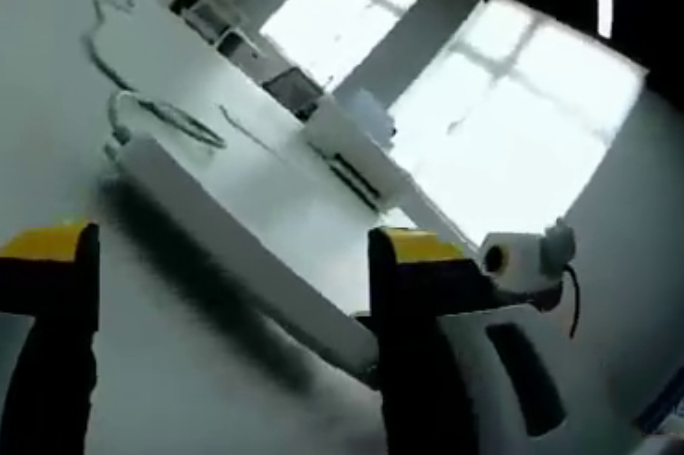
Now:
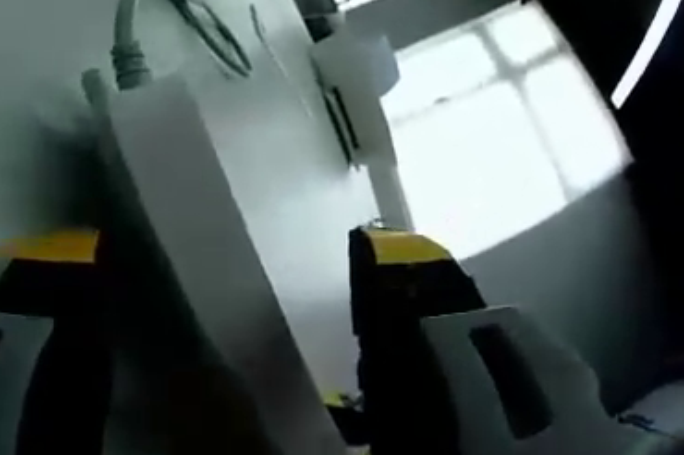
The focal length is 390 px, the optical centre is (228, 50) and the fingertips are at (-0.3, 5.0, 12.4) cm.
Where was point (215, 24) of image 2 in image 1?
[185, 118]
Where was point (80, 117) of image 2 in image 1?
[108, 168]
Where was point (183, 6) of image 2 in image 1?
[155, 109]
